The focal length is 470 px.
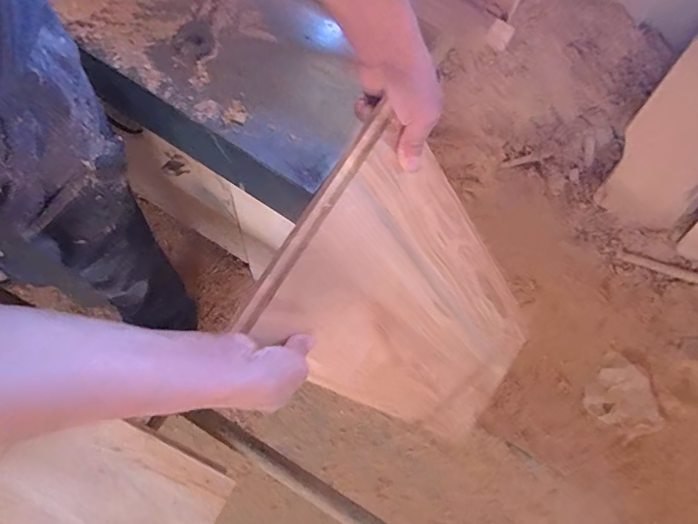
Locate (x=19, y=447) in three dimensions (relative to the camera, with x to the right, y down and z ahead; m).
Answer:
(-0.443, 0.249, 0.622)

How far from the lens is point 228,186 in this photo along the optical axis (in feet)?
2.713

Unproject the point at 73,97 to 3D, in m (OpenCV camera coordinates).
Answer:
(-0.269, -0.160, 0.452)

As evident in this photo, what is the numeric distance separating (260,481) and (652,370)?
3.562 feet

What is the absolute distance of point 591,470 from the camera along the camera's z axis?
117.7 centimetres

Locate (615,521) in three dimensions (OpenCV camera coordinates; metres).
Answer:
(0.640, 0.625, 1.133)

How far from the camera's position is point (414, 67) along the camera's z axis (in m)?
0.422

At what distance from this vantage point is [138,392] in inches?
12.73

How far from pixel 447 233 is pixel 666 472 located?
1057 mm

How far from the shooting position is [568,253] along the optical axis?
56.35 inches

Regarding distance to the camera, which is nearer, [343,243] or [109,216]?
[343,243]

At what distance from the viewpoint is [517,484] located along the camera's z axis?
1147mm

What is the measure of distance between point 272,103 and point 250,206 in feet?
1.054

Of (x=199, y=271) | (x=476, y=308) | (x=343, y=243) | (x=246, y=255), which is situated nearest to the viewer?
(x=343, y=243)

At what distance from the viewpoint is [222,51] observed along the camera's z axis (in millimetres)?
561

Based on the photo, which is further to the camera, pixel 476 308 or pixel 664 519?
pixel 664 519

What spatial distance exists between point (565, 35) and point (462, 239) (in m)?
1.119

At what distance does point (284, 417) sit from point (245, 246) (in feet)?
1.442

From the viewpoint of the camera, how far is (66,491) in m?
0.624

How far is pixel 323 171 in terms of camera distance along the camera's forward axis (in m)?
0.520

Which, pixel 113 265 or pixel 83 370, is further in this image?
pixel 113 265

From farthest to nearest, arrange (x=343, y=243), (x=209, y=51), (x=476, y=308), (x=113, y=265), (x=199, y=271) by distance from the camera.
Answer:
1. (x=199, y=271)
2. (x=476, y=308)
3. (x=113, y=265)
4. (x=209, y=51)
5. (x=343, y=243)

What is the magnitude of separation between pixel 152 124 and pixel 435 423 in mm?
659
